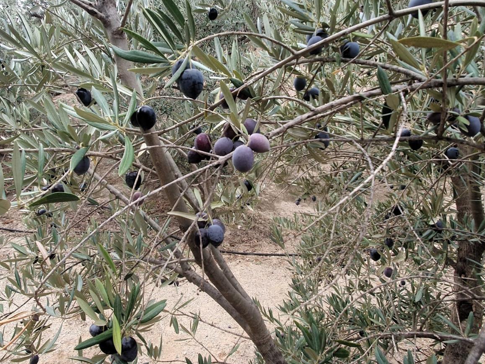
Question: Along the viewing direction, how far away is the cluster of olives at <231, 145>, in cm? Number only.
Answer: 36.9

